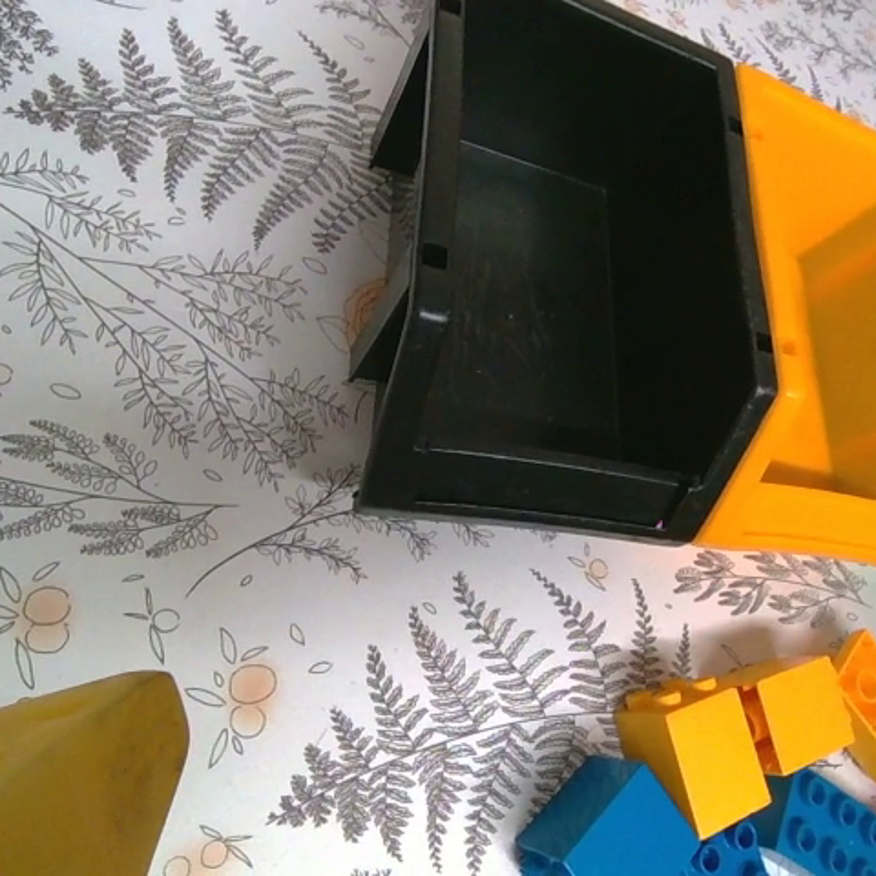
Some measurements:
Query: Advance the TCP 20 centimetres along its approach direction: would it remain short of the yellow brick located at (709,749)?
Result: No
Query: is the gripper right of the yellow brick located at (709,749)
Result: No
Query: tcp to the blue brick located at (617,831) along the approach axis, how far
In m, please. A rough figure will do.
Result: 0.07
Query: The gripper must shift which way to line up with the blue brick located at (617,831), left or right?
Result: right
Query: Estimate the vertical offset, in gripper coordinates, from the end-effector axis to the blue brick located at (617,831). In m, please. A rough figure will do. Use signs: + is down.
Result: 0.12
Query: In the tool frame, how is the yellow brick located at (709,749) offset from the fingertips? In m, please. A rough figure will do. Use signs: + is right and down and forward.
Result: [0.06, 0.12, 0.09]
